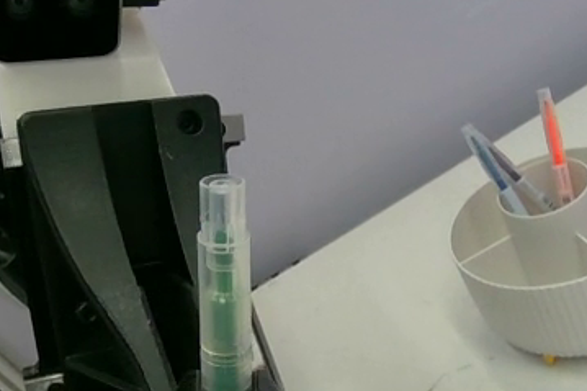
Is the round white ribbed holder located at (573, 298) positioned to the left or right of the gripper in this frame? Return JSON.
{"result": "right"}
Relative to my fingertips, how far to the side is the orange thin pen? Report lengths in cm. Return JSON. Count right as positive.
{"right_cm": 23.0}
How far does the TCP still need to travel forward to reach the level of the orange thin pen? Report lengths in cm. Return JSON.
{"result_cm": 26.8}
